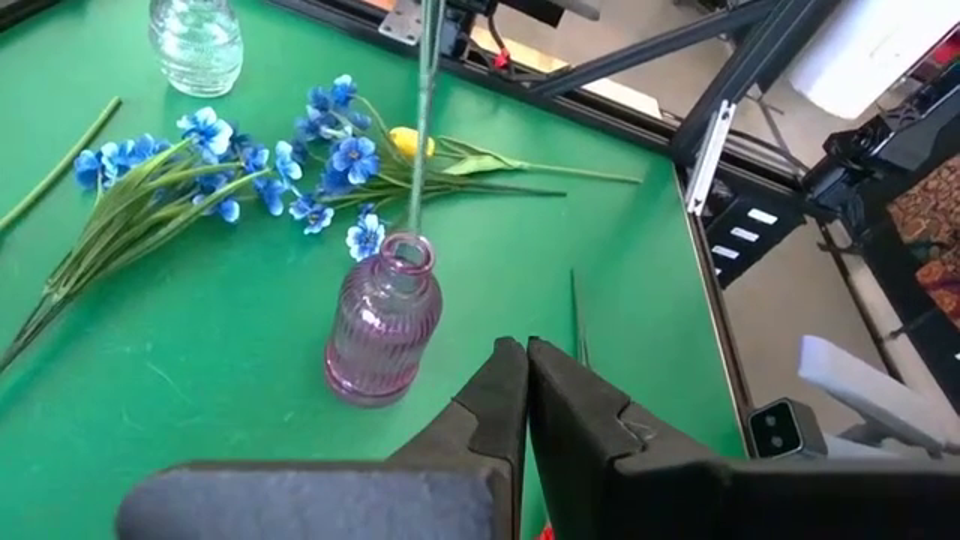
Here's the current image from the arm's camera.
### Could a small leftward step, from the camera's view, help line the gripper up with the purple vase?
yes

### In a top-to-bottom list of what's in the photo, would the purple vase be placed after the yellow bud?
yes

